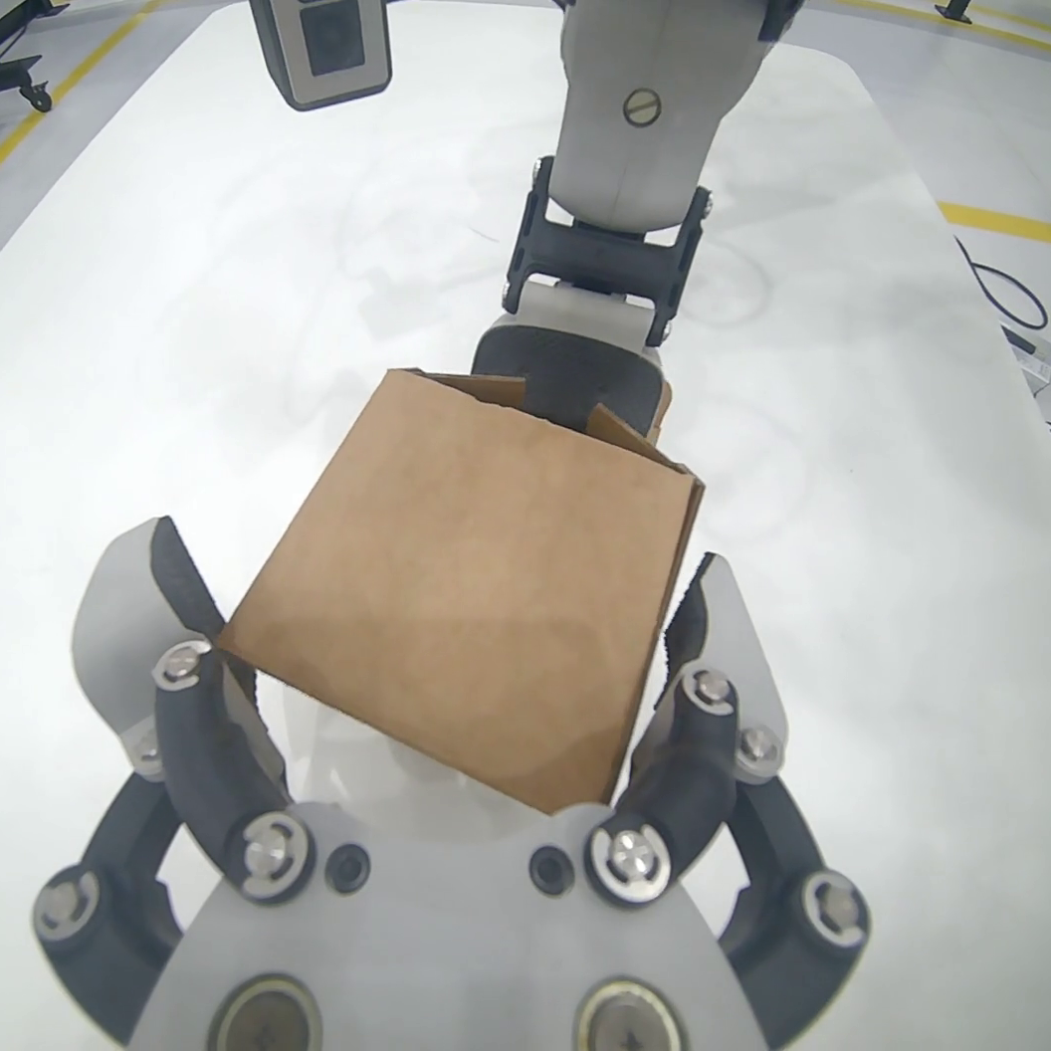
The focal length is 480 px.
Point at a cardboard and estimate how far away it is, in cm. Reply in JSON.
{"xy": [468, 585], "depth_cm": 9.7}
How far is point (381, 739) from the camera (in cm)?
16.0
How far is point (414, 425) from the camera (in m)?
0.107
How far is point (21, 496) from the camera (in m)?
0.200
